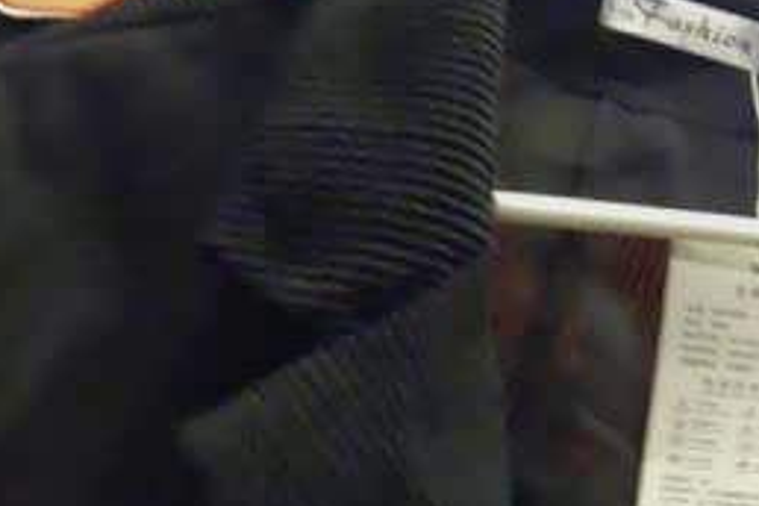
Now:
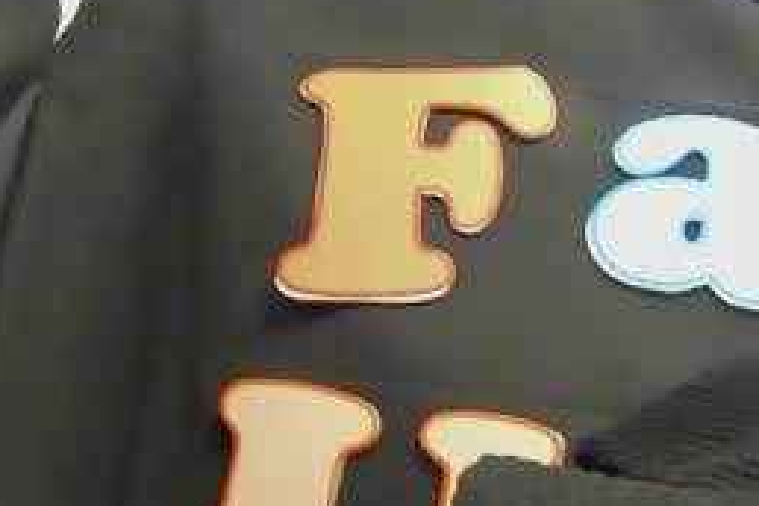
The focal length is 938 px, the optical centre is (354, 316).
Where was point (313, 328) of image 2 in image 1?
[25, 43]
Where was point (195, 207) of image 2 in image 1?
out of view
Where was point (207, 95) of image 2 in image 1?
out of view
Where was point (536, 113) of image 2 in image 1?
out of view
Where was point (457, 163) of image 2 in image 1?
out of view
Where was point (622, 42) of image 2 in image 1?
out of view
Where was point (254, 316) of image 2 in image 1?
out of view
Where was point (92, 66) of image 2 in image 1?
out of view
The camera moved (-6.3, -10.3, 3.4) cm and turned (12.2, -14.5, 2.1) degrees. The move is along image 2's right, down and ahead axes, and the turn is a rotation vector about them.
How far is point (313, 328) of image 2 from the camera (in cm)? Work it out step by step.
Same point in image 1: (25, 43)
Lens distortion: too large to triangulate
Depth: about 88.4 cm
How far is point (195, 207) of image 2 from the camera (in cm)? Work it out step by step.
Same point in image 1: out of view, so can't triangulate
Depth: about 96.6 cm
